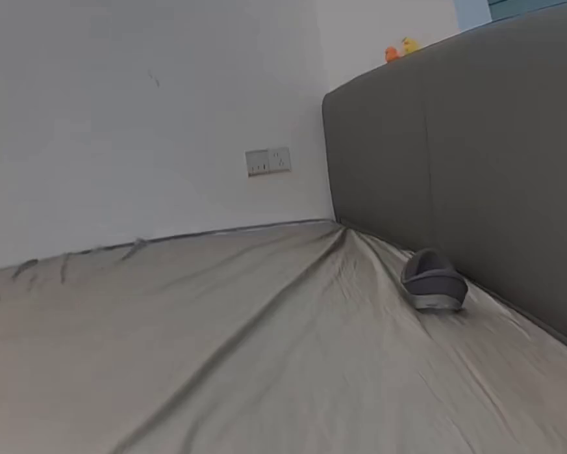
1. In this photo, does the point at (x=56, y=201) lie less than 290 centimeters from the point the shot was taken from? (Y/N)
Y
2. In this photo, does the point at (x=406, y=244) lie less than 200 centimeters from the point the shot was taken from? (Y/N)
Y
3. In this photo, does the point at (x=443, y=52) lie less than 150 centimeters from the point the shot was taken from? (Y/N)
Y
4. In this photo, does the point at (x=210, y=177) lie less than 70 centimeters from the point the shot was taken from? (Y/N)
N
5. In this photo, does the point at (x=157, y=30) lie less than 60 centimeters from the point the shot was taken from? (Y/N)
N
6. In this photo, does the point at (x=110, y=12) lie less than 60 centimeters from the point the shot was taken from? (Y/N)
N
